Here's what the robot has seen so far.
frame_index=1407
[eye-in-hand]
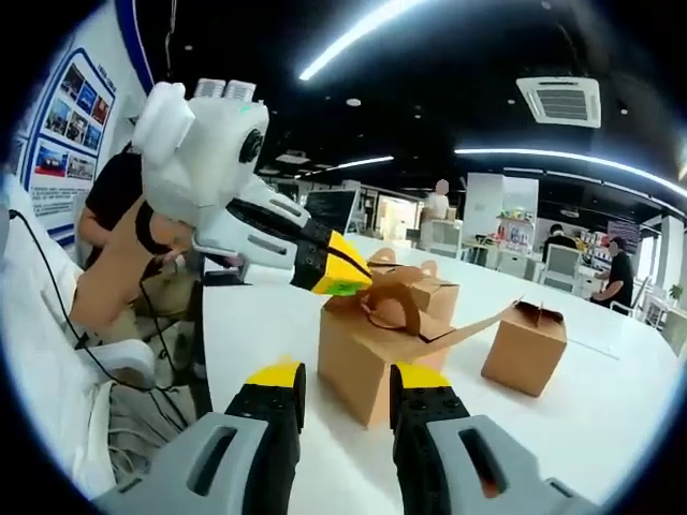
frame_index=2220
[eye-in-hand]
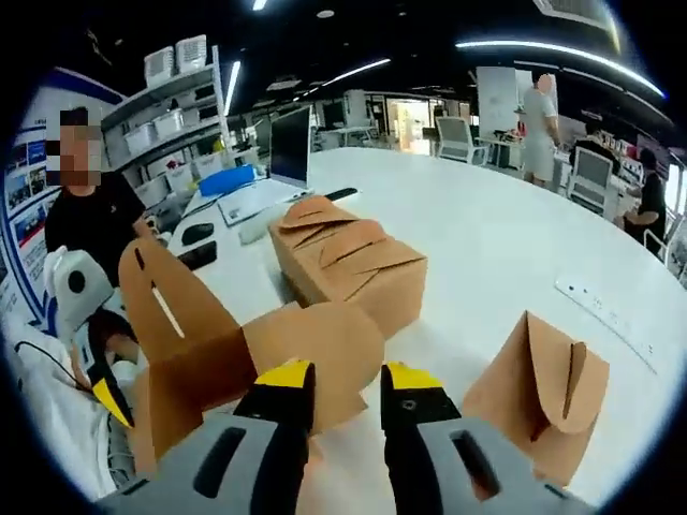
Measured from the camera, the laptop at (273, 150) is 0.77 metres away.
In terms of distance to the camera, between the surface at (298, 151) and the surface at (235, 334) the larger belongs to the surface at (298, 151).
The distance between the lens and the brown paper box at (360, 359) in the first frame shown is 0.16 metres.
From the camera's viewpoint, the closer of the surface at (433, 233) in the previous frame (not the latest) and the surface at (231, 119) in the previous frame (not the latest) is the surface at (231, 119) in the previous frame (not the latest).
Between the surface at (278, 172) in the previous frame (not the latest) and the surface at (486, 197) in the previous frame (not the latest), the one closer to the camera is the surface at (486, 197) in the previous frame (not the latest).
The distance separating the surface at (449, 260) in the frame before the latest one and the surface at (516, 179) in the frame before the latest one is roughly 3.41 metres.
